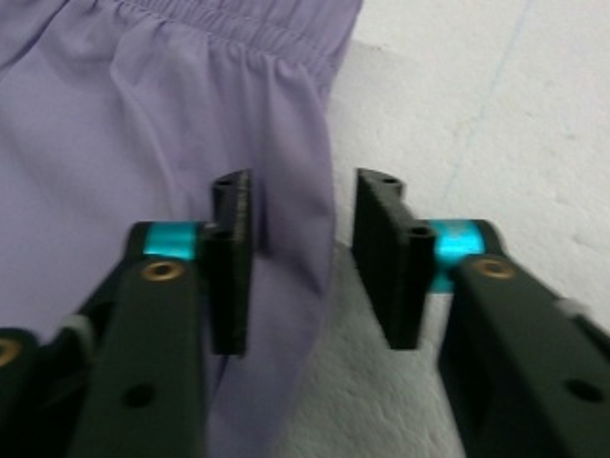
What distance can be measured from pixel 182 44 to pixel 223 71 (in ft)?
0.057

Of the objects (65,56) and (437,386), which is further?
(65,56)

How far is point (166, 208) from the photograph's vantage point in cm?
10.3

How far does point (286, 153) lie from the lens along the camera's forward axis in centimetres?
10.6

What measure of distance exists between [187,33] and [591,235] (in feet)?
0.417

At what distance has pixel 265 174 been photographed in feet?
0.346

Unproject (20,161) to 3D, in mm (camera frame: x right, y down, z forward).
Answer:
(-83, -20, 114)

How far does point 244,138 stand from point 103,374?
75mm

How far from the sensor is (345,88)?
0.136 m

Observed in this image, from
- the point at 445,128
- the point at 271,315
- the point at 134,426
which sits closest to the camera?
the point at 134,426

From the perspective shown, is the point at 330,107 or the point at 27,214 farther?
the point at 330,107

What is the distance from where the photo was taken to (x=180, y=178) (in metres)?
0.107

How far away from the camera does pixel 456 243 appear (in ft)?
0.265

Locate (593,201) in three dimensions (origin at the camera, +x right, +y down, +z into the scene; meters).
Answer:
(0.075, -0.007, 0.114)

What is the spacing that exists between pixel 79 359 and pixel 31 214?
0.213 ft

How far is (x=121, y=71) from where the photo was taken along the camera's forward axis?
125mm

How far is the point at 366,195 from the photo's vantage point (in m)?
0.093
